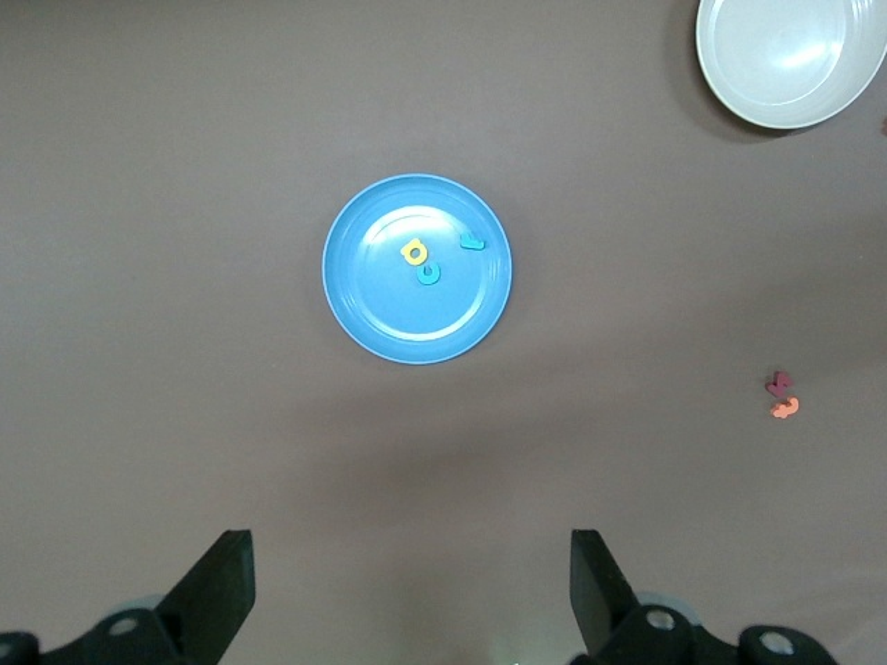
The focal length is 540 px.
the blue plate located at (417,255) forward separation from the fingertips along the gripper's pointing direction: 0.418 m
